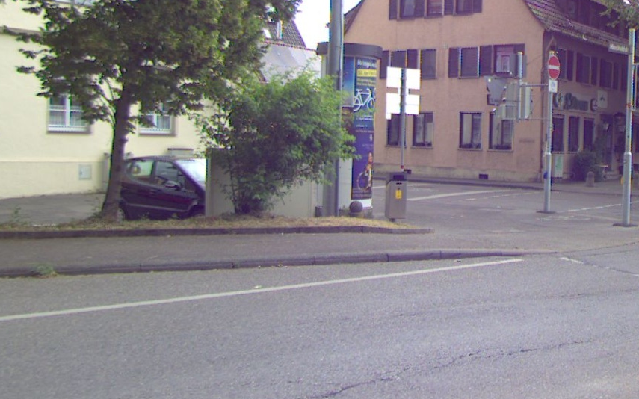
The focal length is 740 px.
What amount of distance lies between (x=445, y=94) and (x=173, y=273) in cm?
2722

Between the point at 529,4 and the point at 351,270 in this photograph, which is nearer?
the point at 351,270

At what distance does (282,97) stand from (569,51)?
24.2 m

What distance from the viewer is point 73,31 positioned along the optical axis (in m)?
10.5

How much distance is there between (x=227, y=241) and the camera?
9.85m

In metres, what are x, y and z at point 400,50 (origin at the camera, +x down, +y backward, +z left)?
(-7.04, -35.98, -3.95)

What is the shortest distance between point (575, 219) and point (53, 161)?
15757 millimetres

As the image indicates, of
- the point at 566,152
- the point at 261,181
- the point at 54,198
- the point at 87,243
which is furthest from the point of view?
the point at 566,152

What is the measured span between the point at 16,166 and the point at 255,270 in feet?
54.3

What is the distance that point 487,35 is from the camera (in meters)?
32.2

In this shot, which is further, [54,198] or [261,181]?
[54,198]

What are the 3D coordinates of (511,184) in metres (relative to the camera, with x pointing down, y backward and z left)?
(-0.50, -26.86, -7.14)

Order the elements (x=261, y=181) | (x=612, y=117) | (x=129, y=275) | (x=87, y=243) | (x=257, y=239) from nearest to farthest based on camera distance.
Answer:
(x=129, y=275)
(x=87, y=243)
(x=257, y=239)
(x=261, y=181)
(x=612, y=117)

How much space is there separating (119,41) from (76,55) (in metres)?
1.26

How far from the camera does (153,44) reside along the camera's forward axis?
10.9 metres

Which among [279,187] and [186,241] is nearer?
[186,241]

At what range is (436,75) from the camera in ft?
112

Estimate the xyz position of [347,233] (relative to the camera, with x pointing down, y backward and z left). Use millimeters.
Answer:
(463, -10604, -424)

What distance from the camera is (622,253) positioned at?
10205 mm

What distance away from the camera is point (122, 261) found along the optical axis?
8.80 metres

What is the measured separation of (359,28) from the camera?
37.7 meters

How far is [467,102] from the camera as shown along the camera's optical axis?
3317 centimetres

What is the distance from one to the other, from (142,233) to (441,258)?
154 inches
